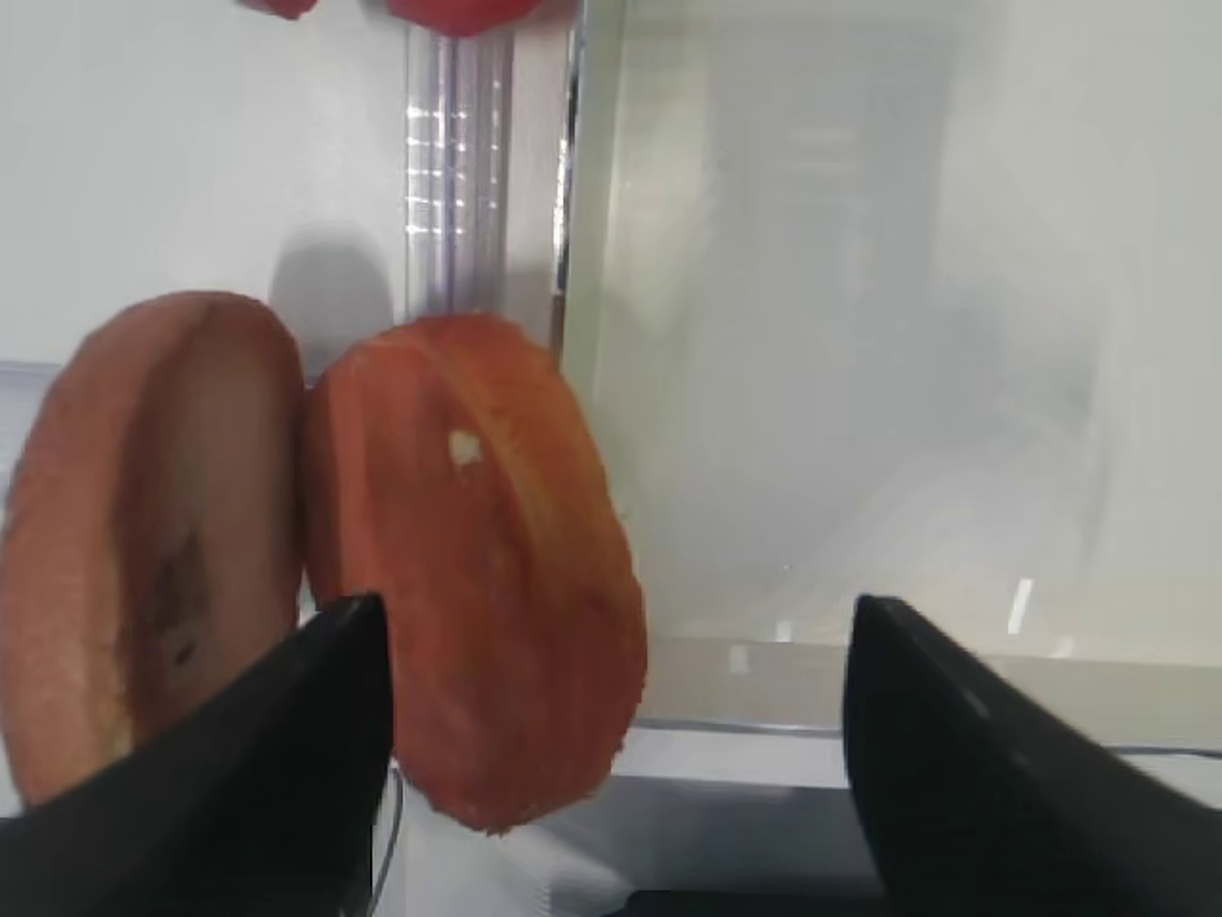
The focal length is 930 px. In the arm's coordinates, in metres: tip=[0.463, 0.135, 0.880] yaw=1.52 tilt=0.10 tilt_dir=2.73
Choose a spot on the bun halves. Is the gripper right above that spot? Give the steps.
Bun halves: pixel (316, 554)
Going straight down, the gripper lands at: (613, 565)
Gap right in the image: about -0.059 m
Gap up in the image: about -0.021 m
Image right, in the arm's axes = (cos(yaw), sin(yaw)) = (cos(1.52), sin(1.52)) = (0.051, 0.999)
Image up, in the arm's axes = (-sin(yaw), cos(yaw)) = (-0.999, 0.051)
Move = gap right * image right + gap up * image up = -0.059 * (0.051, 0.999) + (-0.021) * (-0.999, 0.051) = (0.018, -0.060) m
New position = tip + move = (0.463, 0.135) + (0.018, -0.060) = (0.481, 0.075) m
Length of the move = sqrt(0.018^2 + (-0.060)^2) = 0.063 m
Lined up (within 0.02 m)? 0.063 >= 0.02, so no
